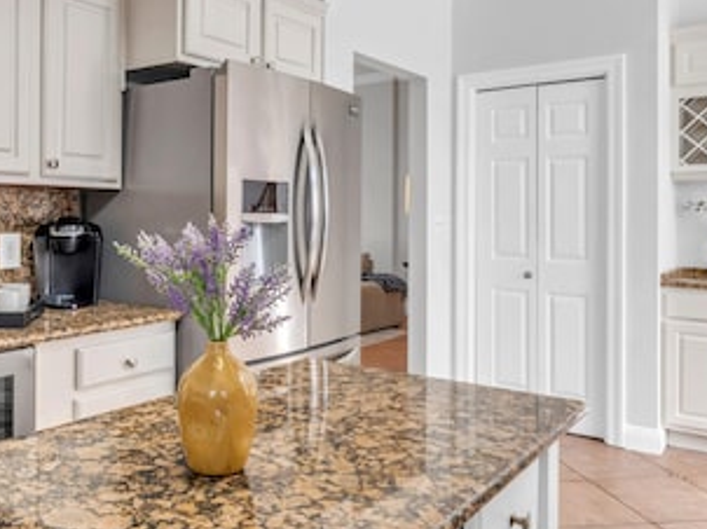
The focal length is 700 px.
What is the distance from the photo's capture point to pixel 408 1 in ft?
13.2

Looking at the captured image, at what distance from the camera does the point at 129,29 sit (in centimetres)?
266

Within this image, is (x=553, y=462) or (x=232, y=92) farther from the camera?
(x=232, y=92)

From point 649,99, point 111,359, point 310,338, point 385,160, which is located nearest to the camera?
point 111,359

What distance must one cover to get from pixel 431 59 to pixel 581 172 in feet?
3.67

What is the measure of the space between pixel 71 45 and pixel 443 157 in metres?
2.57

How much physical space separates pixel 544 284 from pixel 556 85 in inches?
47.2

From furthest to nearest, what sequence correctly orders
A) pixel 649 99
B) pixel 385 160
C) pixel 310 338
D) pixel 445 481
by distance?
pixel 385 160
pixel 649 99
pixel 310 338
pixel 445 481

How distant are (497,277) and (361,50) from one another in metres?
1.73

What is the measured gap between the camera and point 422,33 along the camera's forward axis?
4.20 m

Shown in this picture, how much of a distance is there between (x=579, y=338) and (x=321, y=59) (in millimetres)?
2273

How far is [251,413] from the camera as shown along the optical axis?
38.6 inches

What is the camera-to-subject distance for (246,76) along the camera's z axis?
8.21 ft

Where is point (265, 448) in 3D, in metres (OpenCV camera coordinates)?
(-0.14, 0.28, 1.12)

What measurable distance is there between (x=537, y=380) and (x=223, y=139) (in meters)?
2.80

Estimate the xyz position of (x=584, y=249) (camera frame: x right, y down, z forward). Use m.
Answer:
(1.32, -0.11, 4.24)

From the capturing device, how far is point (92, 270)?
2714mm

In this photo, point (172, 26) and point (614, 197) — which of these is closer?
point (172, 26)

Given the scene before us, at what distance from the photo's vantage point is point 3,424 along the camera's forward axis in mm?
2013

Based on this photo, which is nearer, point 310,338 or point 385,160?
point 310,338

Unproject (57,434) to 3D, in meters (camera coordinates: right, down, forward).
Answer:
(-0.50, 0.28, 1.15)

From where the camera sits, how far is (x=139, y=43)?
263cm

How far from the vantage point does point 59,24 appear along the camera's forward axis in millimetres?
2409
